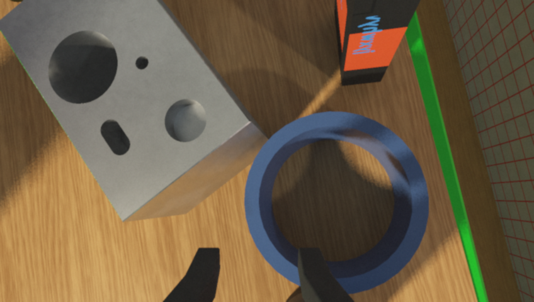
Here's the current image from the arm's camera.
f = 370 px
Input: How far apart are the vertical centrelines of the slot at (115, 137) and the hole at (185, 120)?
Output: Around 0.035 m
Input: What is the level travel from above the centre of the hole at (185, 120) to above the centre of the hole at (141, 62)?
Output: Around 0.037 m
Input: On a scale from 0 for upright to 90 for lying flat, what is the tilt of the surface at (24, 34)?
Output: Around 90°
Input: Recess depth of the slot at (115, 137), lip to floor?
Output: Around 0.018 m
